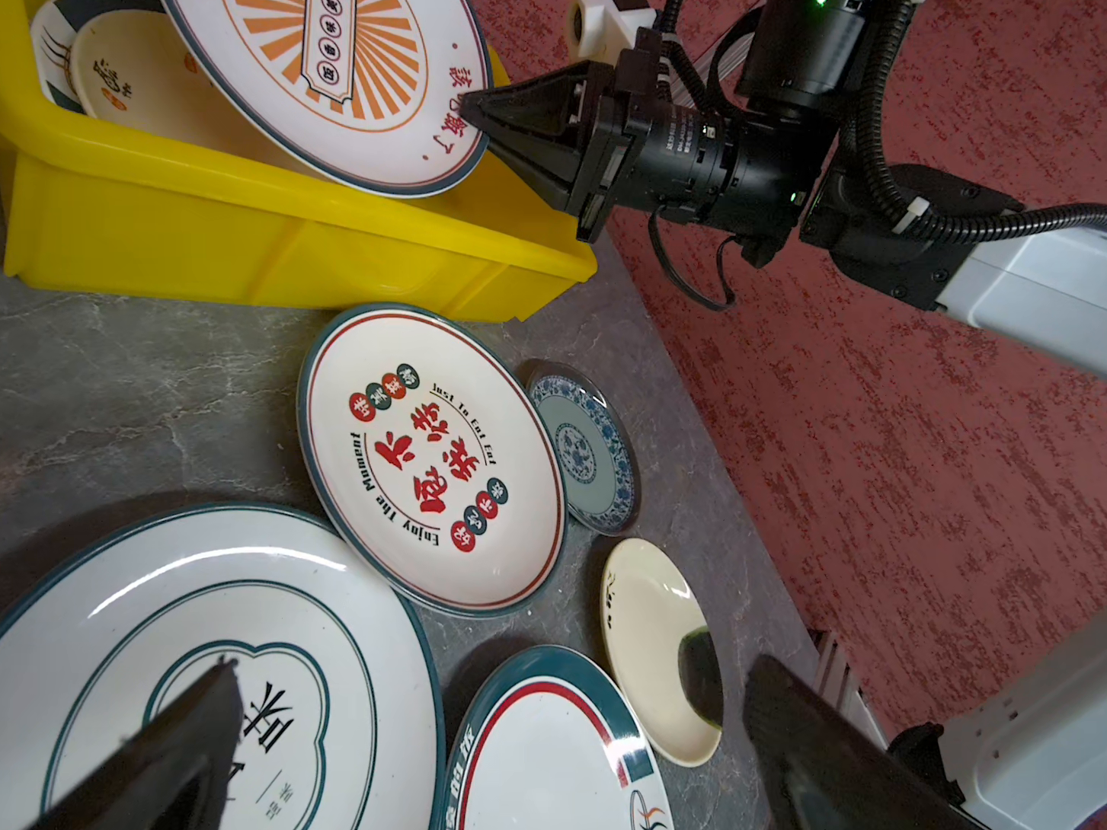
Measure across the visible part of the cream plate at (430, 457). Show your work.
Actual size ≈ 19.2 cm
Edge pixels: (316, 343), (548, 575)
Size in the image = √((548 - 316)² + (575 - 343)²) = 328 px
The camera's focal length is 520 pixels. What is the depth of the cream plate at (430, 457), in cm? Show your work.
Distance from the camera = focal length × actual size / size in the image = 520 × 19.2 / 328 = 30.4 cm
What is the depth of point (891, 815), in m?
0.062
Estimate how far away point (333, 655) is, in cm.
23.8
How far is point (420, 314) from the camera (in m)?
0.363
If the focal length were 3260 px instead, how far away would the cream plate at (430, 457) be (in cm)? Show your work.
Distance from the camera = focal length × actual size / size in the image = 3260 × 19.2 / 328 = 190.8 cm
